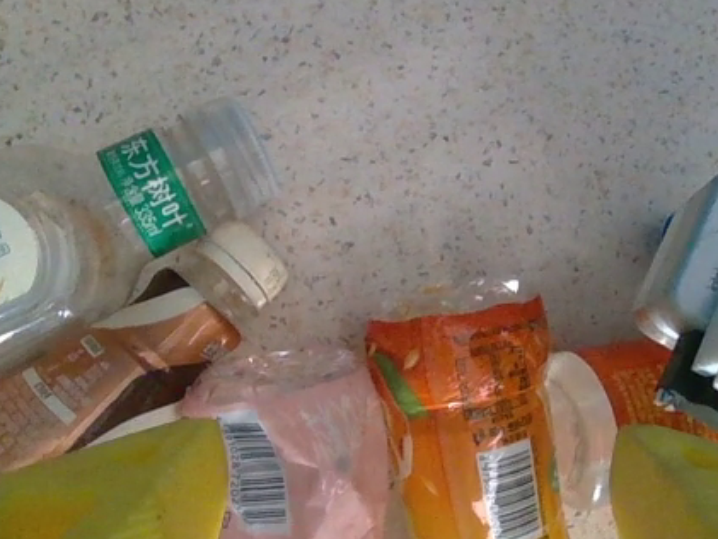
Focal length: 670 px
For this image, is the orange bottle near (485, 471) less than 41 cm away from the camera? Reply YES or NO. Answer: YES.
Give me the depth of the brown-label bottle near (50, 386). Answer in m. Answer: 0.203 m.
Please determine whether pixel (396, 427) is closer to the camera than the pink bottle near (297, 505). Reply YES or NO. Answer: NO.
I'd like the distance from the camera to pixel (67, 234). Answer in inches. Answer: 7.8 in.
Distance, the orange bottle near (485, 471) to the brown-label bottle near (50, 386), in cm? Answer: 13.3 cm.
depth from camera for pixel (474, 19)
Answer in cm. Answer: 27.9 cm.
